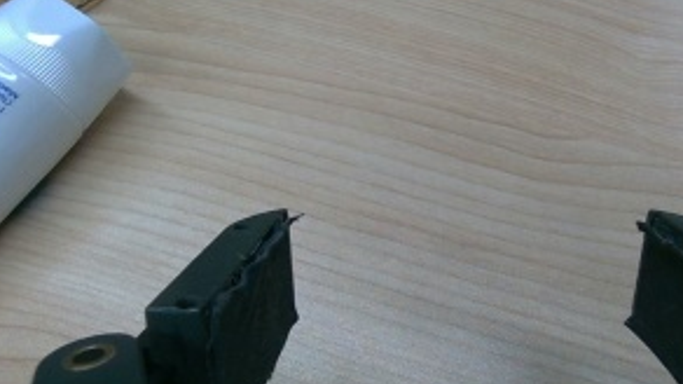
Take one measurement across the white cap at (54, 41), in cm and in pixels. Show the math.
Real size ≈ 2.3 cm
Edge pixels: (31, 73), (78, 11)
Apparent size = √((78 − 31)² + (73 − 11)²) = 78 px
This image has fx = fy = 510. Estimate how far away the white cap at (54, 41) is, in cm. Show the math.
Depth = focal length × real size / apparent size = 510 × 2.3 / 78 = 15.0 cm
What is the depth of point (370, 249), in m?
0.15
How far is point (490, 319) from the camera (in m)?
0.14
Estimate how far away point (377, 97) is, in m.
0.18
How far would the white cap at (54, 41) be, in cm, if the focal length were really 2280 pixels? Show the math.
Depth = focal length × real size / apparent size = 2280 × 2.3 / 78 = 67.2 cm
